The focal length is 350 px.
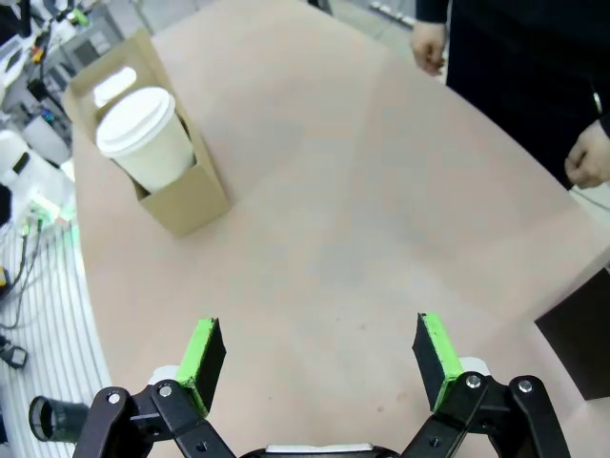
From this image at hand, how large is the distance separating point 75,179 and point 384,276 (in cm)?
57.8

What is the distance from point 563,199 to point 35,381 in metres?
0.985

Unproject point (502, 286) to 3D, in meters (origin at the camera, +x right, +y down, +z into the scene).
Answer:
(0.206, 0.052, 0.320)

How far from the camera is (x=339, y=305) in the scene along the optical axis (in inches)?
13.85

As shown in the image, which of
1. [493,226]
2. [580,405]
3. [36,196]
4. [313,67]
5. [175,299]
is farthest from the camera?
[36,196]

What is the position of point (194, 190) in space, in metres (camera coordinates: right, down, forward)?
(-0.126, -0.054, 0.386)

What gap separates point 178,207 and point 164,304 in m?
0.119

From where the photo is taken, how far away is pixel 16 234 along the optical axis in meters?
0.752

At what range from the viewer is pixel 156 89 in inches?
13.19

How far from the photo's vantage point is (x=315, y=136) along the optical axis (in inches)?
18.37

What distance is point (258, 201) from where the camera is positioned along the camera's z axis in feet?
1.425

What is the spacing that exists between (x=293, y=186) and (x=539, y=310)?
324mm

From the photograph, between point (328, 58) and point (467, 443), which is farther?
point (328, 58)

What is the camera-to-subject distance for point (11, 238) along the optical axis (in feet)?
2.468

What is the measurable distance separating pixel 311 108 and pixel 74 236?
2.019ft

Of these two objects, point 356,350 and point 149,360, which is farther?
point 149,360

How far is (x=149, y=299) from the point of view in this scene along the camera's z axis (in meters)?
0.404

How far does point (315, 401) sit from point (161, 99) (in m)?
0.340

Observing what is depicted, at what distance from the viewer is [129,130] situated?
12.13 inches

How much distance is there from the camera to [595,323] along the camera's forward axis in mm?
200

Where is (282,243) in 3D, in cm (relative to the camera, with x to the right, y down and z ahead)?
(-2.5, 0.8, 39.9)

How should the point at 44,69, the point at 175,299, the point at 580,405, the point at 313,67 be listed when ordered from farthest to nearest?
1. the point at 44,69
2. the point at 313,67
3. the point at 175,299
4. the point at 580,405

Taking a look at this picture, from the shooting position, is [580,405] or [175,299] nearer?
[580,405]
